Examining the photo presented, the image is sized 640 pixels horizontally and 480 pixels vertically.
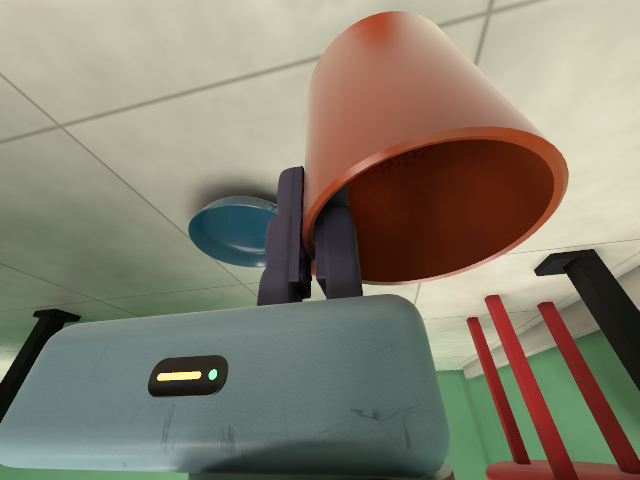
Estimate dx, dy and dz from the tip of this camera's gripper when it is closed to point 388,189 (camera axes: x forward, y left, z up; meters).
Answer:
(0.032, -0.041, 0.001)

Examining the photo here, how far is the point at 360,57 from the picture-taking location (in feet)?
0.285

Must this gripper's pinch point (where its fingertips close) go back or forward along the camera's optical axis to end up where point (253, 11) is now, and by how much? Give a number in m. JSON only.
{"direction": "forward", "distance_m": 0.117}

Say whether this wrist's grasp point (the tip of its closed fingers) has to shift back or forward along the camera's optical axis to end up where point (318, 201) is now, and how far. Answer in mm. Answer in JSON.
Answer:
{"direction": "back", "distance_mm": 45}

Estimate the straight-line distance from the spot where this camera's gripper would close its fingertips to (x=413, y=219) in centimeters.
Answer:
5.6

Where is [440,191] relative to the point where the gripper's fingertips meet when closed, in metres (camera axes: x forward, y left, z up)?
(0.013, -0.062, -0.004)

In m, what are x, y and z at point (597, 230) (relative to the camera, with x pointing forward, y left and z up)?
(0.532, -0.583, 0.020)

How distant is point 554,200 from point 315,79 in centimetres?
9.9

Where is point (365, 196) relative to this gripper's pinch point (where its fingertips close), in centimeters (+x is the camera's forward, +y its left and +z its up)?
(3.0, -2.7, -0.4)

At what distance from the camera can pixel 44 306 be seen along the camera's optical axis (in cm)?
84.7

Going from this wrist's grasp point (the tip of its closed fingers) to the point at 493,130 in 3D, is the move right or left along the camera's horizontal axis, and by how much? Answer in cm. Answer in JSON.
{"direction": "right", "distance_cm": 3.8}

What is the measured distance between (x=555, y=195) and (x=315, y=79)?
0.322 ft

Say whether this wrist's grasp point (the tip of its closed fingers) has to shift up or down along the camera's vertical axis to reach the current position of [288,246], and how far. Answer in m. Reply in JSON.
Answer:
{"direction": "down", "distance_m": 0.031}

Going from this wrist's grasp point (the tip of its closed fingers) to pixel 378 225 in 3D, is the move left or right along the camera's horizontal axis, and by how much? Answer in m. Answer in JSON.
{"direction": "right", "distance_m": 0.032}

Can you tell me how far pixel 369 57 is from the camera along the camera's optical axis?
3.31 inches

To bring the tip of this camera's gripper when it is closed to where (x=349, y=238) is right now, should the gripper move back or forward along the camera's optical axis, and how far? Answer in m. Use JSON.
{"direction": "back", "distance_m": 0.033}

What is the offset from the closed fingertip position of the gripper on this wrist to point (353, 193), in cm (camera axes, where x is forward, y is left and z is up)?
(2.8, -2.0, -0.2)

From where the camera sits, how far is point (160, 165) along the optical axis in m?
0.375

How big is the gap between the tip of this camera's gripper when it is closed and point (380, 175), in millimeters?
56

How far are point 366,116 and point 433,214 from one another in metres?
0.077
